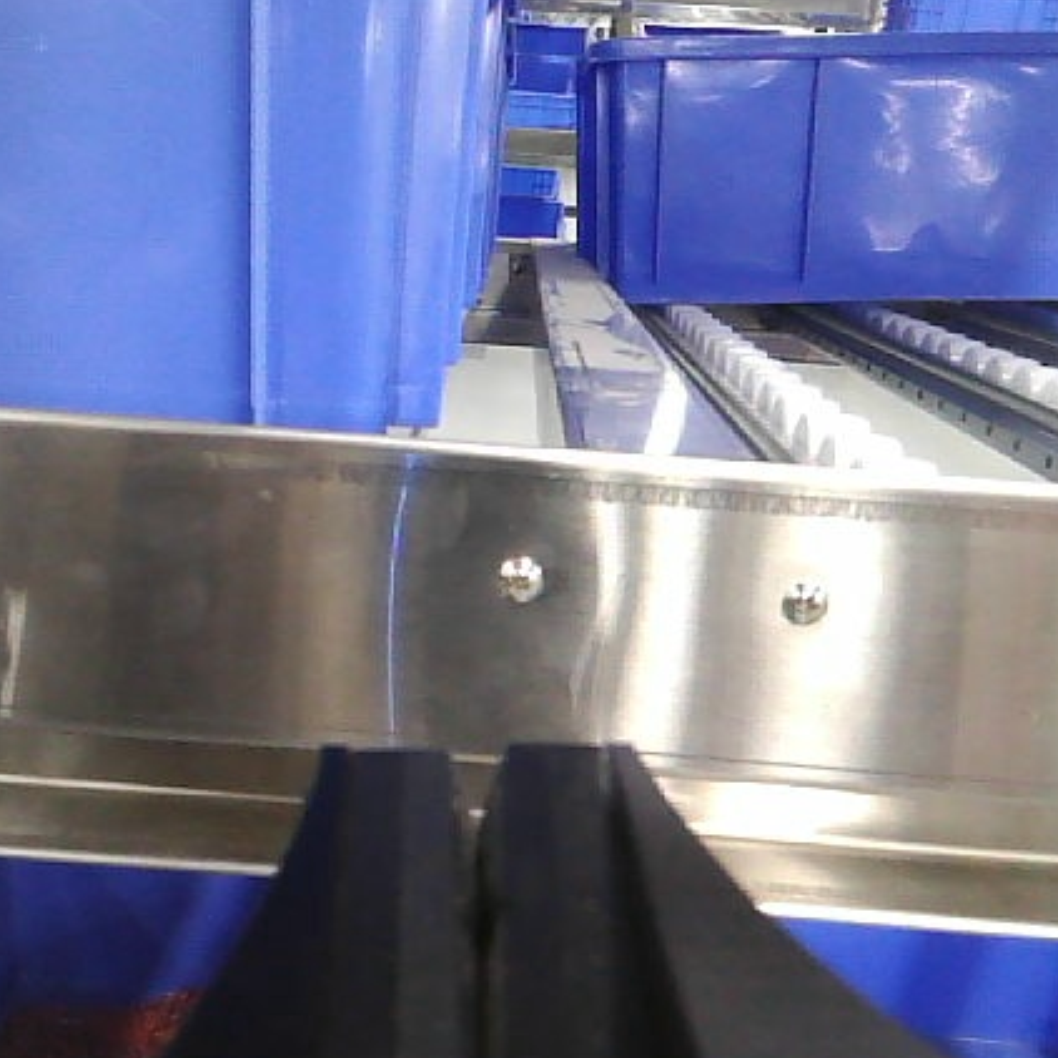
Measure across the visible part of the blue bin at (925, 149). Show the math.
Actual span ≈ 15.9 cm
Edge pixels: (925, 36), (925, 297)
Span in the image = 297 − 36 = 261 px
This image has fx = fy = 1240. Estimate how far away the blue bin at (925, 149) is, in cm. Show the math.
Depth = focal length × actual span / span in the image = 1240 × 15.9 / 261 = 75.5 cm
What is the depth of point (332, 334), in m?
0.246
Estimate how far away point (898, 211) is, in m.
0.794
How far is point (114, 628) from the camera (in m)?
0.253
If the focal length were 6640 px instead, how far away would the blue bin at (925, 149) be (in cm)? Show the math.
Depth = focal length × actual span / span in the image = 6640 × 15.9 / 261 = 404.5 cm
